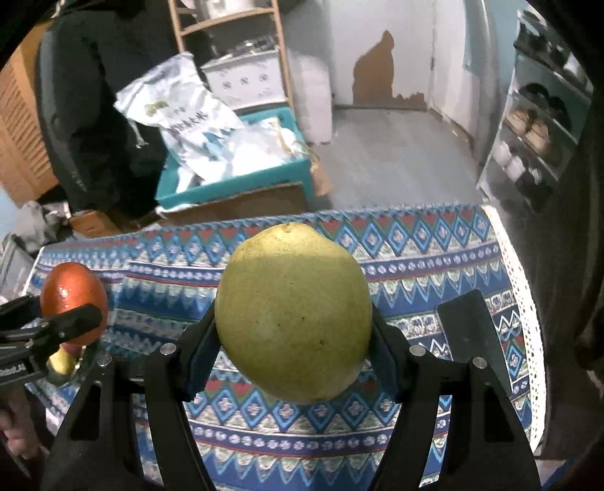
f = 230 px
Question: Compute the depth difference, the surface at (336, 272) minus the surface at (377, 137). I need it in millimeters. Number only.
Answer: -1015

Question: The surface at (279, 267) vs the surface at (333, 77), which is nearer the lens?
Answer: surface at (279, 267)

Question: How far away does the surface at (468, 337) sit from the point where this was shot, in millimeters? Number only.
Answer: 200

